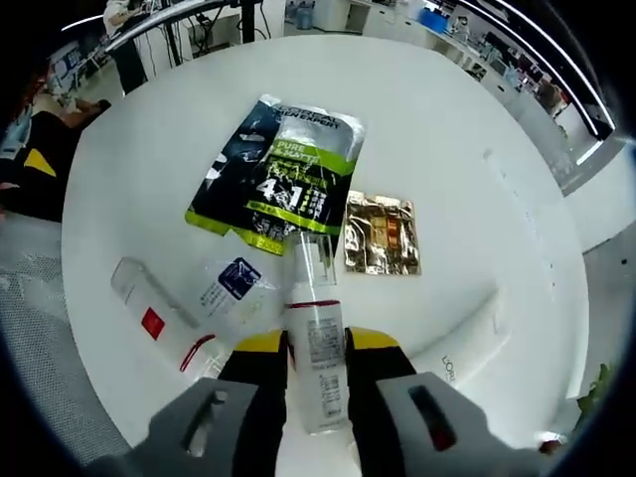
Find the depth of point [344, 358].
0.097 metres.
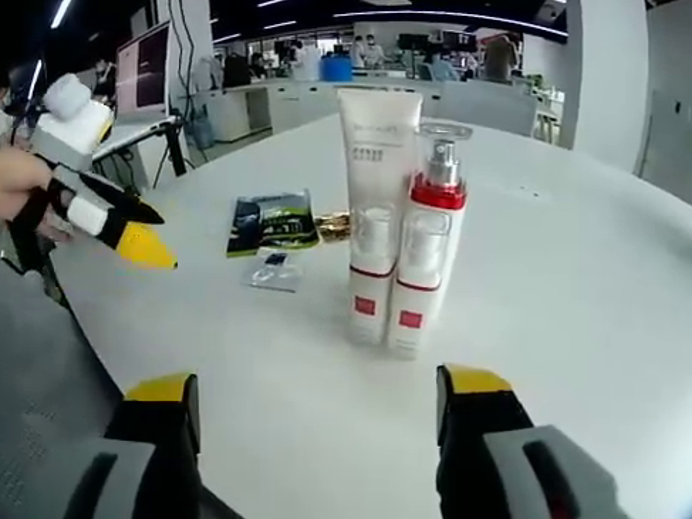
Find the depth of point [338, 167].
0.571 metres.
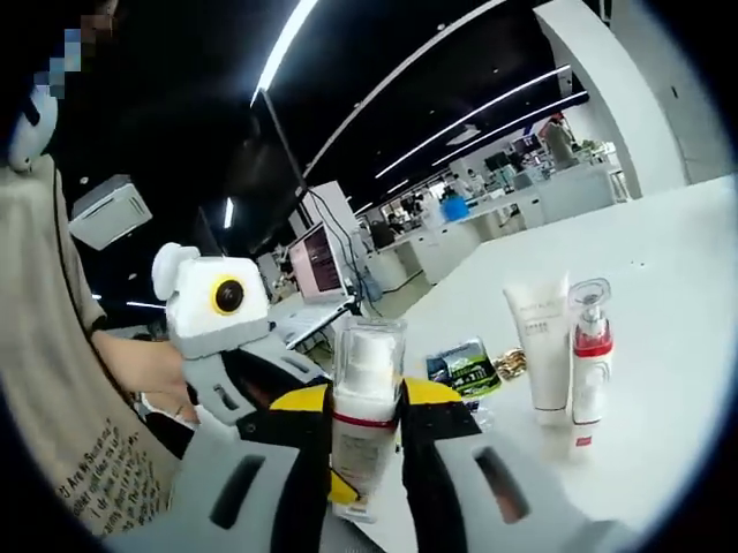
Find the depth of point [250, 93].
1.555 metres.
